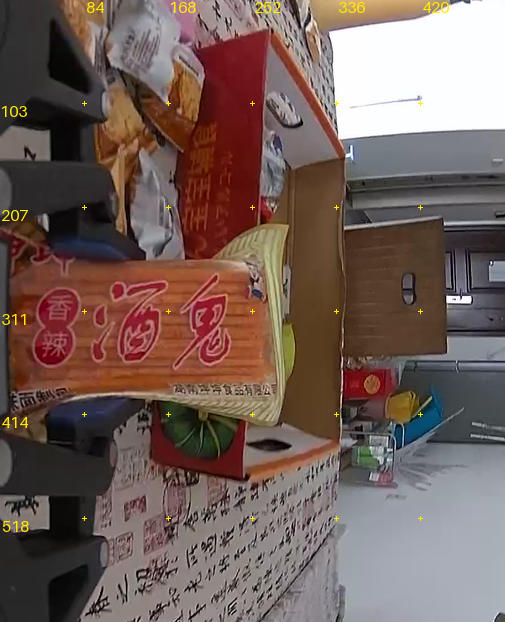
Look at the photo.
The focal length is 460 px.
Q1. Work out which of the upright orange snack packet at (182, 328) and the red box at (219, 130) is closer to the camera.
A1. the upright orange snack packet

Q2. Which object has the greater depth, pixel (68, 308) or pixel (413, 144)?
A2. pixel (413, 144)

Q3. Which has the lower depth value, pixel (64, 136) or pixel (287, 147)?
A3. pixel (64, 136)

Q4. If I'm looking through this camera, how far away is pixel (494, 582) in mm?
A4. 985 mm

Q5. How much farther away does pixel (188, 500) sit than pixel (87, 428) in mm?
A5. 228 mm

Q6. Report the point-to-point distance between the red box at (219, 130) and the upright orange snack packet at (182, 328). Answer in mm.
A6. 220 mm

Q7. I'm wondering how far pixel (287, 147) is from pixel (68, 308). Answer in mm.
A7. 420 mm

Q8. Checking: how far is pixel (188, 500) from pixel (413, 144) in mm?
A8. 2950 mm

